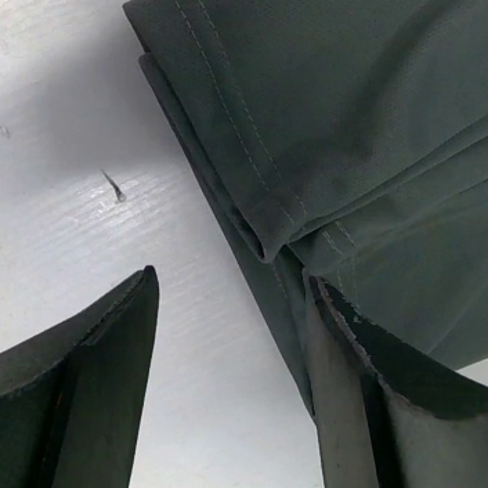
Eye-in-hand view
would 20 cm of forward travel leave the gripper short of the cloth seen at (427, 90)
Format: JSON Answer: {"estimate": false}
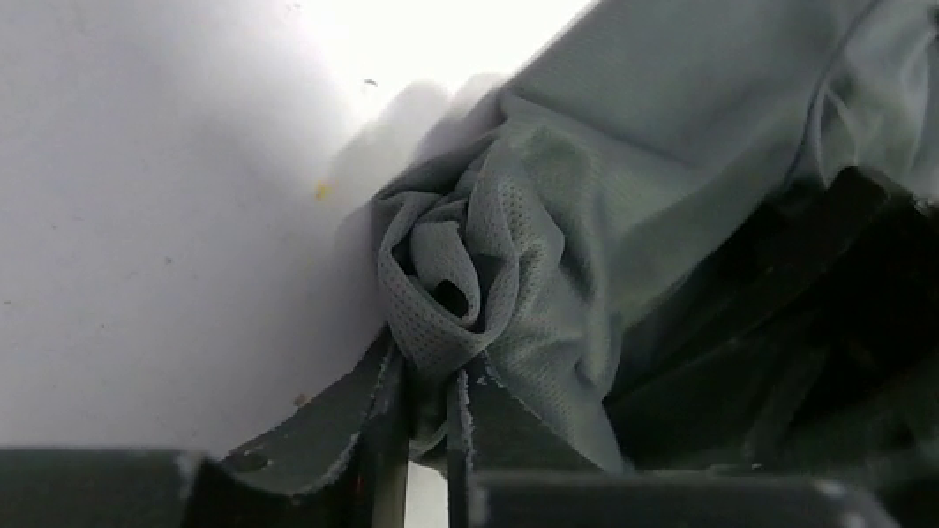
would 15 cm of forward travel leave the gripper short of the cloth seen at (766, 57)
Format: JSON Answer: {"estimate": false}
